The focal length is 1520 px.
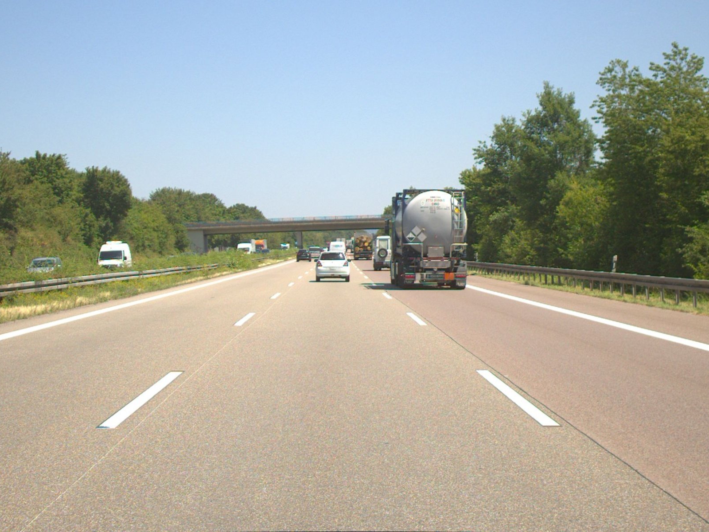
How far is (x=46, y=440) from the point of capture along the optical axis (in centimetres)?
1202

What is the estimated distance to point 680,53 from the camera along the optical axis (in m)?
61.9

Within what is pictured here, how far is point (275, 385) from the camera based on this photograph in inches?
663

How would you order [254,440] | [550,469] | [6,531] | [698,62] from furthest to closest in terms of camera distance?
[698,62] > [254,440] > [550,469] > [6,531]

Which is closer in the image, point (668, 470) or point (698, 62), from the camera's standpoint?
point (668, 470)

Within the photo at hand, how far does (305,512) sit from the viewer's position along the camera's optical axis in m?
8.81

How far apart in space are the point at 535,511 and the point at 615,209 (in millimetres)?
66025

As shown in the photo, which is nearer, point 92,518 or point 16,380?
point 92,518

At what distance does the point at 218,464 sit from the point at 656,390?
7012 millimetres

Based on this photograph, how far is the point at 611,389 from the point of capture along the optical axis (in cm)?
1635

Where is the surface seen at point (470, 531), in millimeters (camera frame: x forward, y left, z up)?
(8194, -625, -1420)

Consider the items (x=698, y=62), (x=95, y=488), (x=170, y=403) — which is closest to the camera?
(x=95, y=488)

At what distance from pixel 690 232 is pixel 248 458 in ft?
161

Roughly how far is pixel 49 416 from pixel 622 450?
538 centimetres

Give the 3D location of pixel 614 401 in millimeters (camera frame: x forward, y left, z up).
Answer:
(15049, -2573, -1336)

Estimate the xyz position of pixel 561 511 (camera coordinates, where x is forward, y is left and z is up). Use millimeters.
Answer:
(8813, -1197, -1413)

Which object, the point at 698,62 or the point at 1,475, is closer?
the point at 1,475

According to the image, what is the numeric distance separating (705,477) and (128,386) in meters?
8.09

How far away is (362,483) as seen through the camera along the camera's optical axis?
9862mm

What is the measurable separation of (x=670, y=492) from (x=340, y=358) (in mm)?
11739

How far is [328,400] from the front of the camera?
15242 millimetres

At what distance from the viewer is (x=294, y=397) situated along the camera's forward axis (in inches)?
614

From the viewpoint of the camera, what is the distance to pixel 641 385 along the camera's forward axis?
17.0 m
